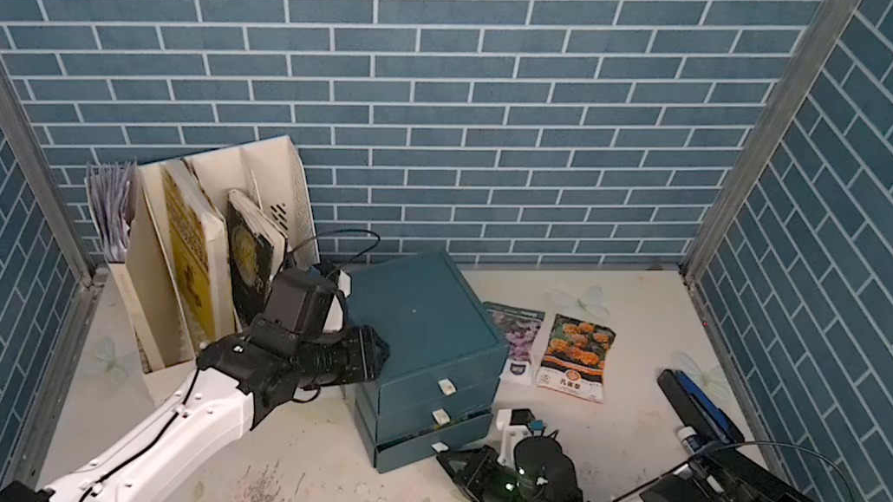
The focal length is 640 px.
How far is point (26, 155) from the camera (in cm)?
104.0
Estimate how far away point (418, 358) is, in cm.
82.2
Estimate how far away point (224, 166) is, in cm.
105.4
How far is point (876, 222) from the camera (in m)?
0.837
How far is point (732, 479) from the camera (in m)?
0.567
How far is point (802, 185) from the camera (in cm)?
97.3
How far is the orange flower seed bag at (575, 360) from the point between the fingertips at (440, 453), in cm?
32.2
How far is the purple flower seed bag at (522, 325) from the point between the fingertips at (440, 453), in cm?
32.1
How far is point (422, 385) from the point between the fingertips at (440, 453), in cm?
17.0
